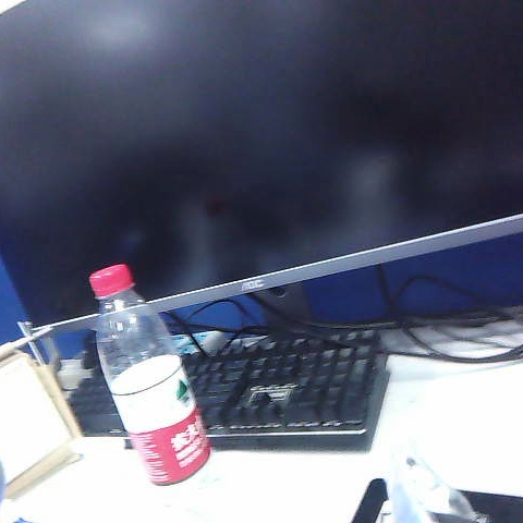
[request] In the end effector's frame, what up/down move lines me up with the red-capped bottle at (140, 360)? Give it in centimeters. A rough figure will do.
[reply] Shift 20 cm down.
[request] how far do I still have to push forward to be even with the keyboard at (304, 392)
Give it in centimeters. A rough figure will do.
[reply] About 28 cm, forward only.
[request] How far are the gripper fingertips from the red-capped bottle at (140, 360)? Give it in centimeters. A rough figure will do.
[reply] Something like 32 cm.
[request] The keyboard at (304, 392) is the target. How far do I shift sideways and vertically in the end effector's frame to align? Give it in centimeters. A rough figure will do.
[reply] Shift 7 cm to the right and 28 cm down.
